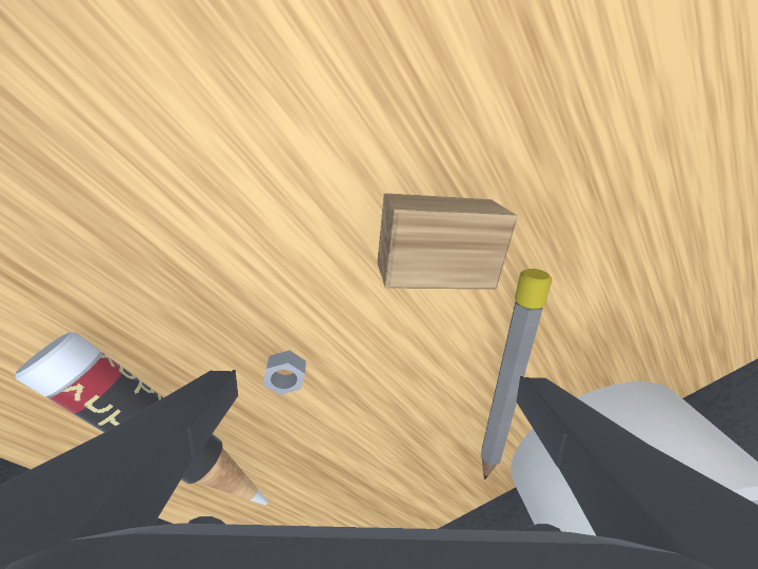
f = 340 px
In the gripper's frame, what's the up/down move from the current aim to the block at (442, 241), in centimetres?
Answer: up 4.3 cm
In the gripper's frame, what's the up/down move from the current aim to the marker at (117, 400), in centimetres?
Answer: down 0.5 cm
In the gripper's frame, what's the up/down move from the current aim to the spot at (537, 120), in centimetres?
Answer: up 7.4 cm
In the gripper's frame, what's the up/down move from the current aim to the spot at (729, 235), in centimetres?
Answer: up 4.0 cm
